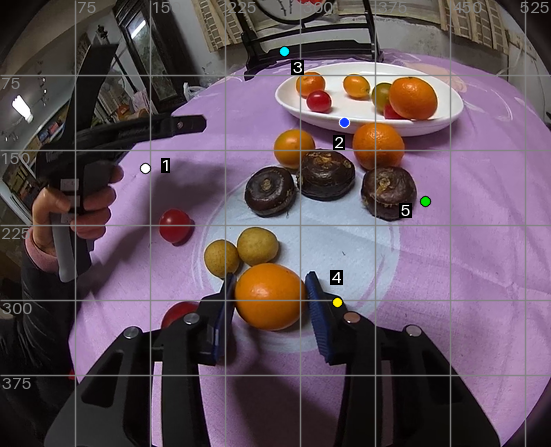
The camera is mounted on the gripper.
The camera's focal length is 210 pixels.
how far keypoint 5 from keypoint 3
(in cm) 54cm.
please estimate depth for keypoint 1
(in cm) 31cm.
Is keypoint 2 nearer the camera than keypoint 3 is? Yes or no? Yes.
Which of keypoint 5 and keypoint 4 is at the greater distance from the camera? Keypoint 5.
